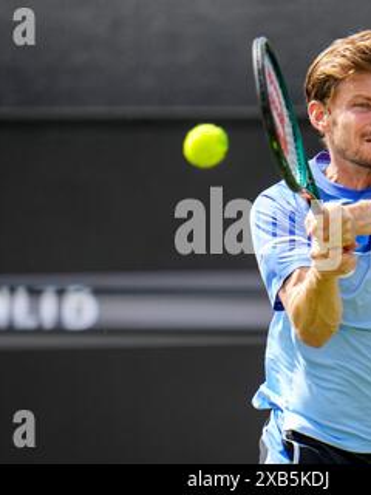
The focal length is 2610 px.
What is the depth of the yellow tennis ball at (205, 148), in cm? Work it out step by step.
Edge pixels: (182, 146), (228, 146)
Real size ≈ 10.6 cm
Apparent size = 228 - 182 = 46 px
Depth = focal length * real size / apparent size = 2610 * 10.6 / 46 = 601.4 cm
